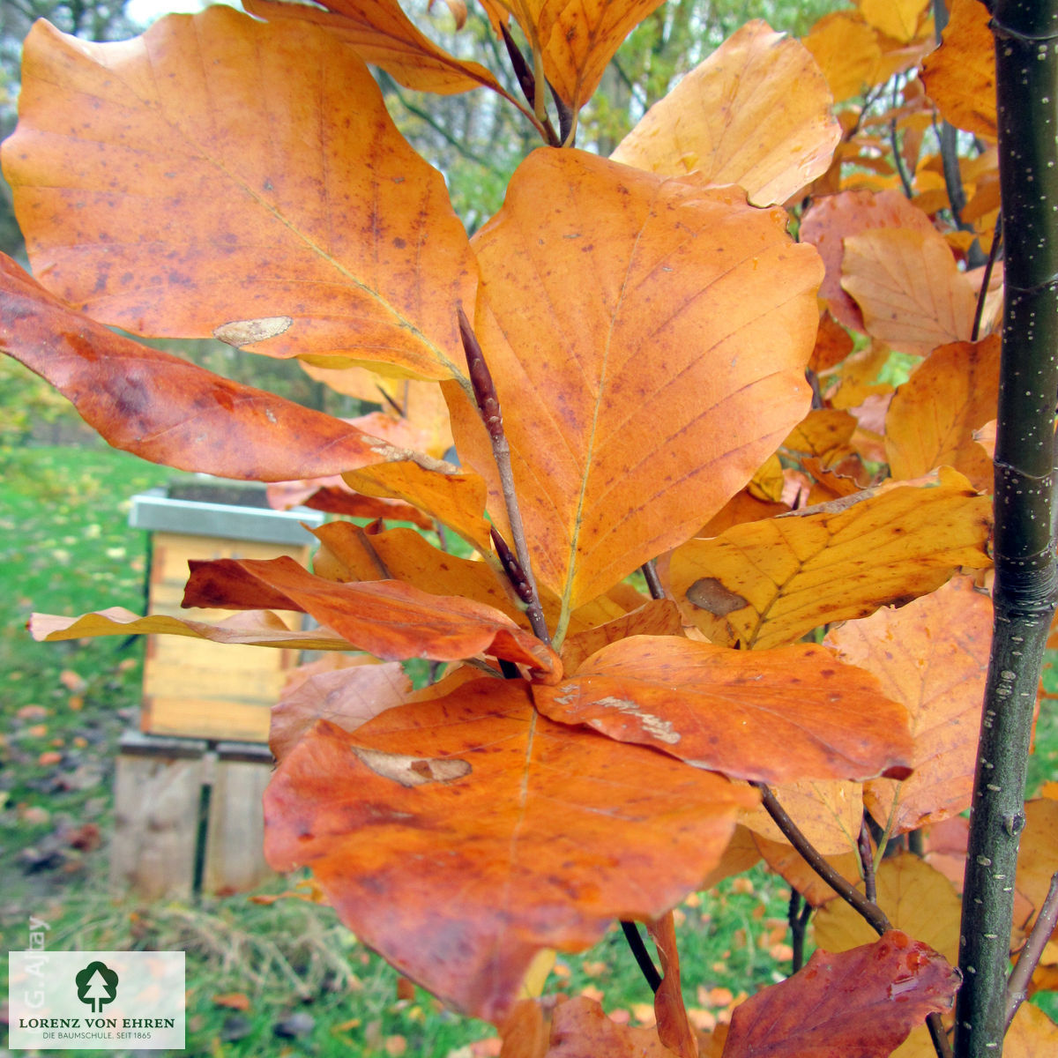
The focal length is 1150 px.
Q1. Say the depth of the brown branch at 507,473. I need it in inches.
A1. 8.3 in, roughly.

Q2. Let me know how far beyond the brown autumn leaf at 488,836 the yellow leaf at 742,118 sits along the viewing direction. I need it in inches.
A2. Around 2.0 in deeper.

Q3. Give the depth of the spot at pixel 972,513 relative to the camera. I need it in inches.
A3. It's 8.1 in away.

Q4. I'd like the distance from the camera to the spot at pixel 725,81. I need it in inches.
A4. The spot at pixel 725,81 sits about 9.3 in away.

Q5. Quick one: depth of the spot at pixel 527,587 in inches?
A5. 8.4 in, roughly.

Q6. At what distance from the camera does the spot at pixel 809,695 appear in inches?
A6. 7.7 in.

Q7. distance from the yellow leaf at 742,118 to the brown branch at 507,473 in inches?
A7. My estimate is 3.6 in.

